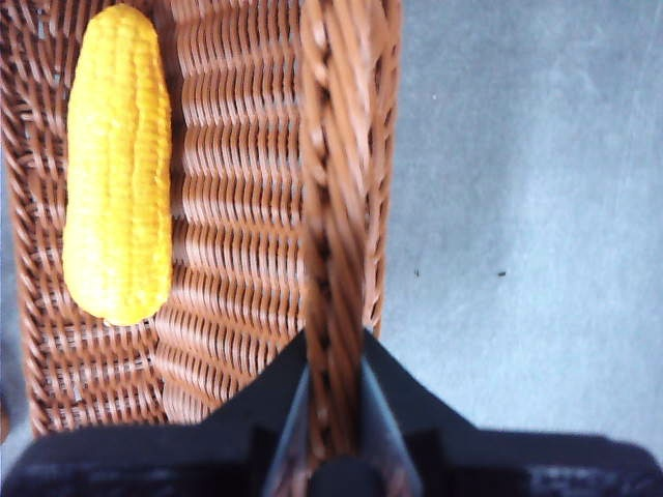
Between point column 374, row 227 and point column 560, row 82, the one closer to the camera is point column 374, row 227.
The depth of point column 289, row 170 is 18.1 centimetres.
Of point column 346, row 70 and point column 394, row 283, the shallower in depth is point column 346, row 70.
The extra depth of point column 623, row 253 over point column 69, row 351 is 5.5 centimetres.
